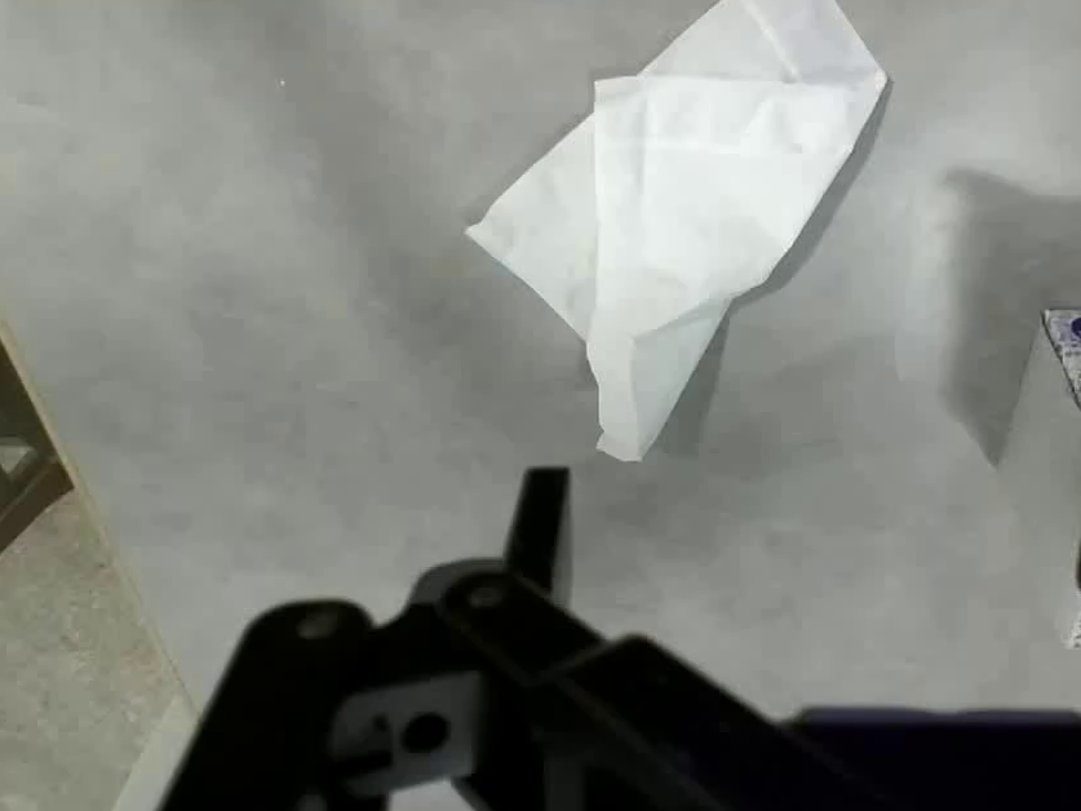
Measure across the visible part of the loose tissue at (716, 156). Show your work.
Actual size ≈ 20.5 cm
Edges: (571, 325), (842, 12)
Apparent size = √((842 - 571)² + (325 - 12)²) = 414 px
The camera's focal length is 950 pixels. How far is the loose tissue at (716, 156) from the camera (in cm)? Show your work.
Depth = focal length × actual size / apparent size = 950 × 20.5 / 414 = 47.0 cm
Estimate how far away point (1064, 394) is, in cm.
45.8
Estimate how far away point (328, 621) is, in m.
0.105
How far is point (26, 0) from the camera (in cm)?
44.1
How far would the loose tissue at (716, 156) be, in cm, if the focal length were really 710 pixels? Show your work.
Depth = focal length × actual size / apparent size = 710 × 20.5 / 414 = 35.2 cm
